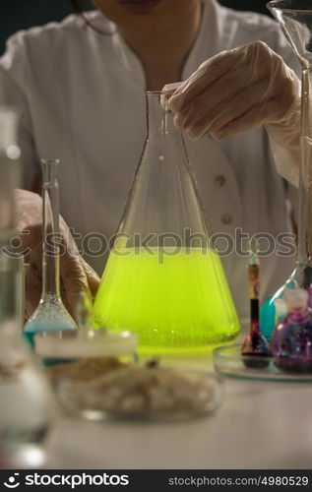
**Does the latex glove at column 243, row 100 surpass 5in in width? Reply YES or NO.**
NO

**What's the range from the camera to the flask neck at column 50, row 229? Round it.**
From the lens, the flask neck at column 50, row 229 is about 36in away.

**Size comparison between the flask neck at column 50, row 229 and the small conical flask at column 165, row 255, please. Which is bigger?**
Between the flask neck at column 50, row 229 and the small conical flask at column 165, row 255, the one that would be longer end to end is the small conical flask.

